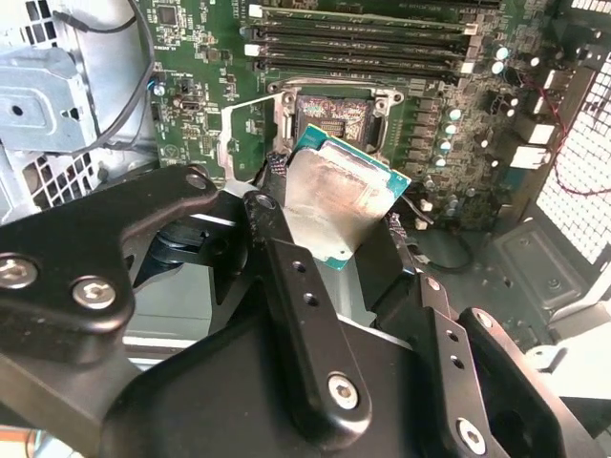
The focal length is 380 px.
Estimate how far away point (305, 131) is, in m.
0.132
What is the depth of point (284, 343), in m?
0.070
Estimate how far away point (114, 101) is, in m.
0.307
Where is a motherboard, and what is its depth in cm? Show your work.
Location: (416, 83)
Edges: (153, 114), (545, 114)
Size in the image = 545 - 153 = 392 px
Actual size: about 29.6 cm
Distance from the camera = focal length * actual size / size in the image = 380 * 29.6 / 392 = 28.7 cm
